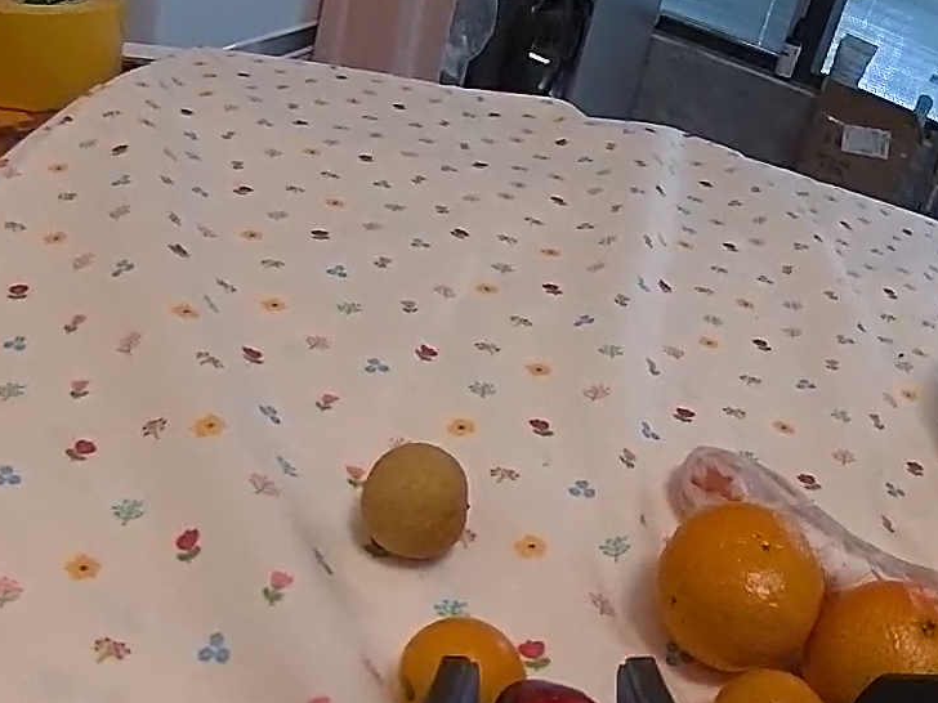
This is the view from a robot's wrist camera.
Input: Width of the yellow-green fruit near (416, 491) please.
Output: About 2.5 cm.
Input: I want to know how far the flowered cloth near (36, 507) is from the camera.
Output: Estimated at 20.2 cm.
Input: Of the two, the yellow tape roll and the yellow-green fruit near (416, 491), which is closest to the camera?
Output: The yellow-green fruit is closer to the camera.
